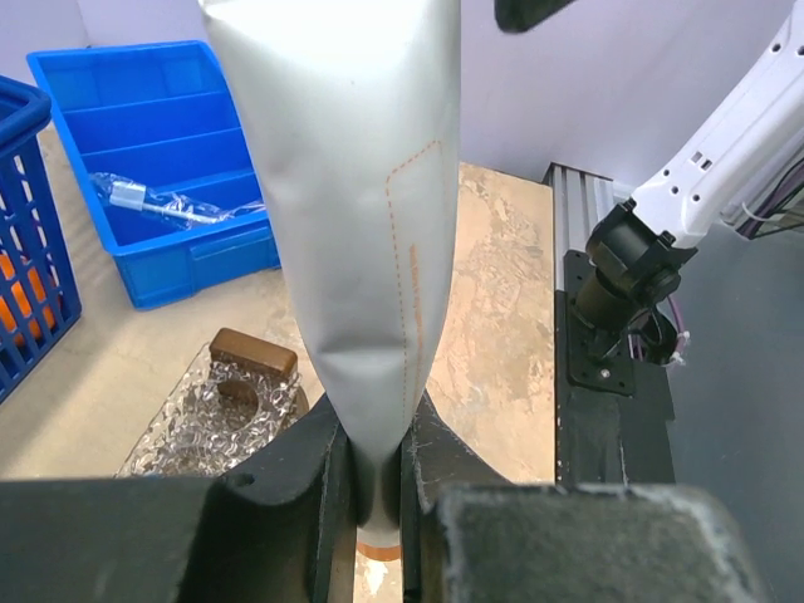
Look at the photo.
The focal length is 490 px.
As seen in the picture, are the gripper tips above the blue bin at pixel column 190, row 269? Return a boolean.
false
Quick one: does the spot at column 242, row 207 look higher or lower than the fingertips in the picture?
higher
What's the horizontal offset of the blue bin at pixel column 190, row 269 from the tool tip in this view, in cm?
left by 19.4 cm
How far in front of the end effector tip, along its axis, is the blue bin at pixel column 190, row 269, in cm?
around 24.8 cm
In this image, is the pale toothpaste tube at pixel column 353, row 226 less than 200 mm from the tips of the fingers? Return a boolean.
true
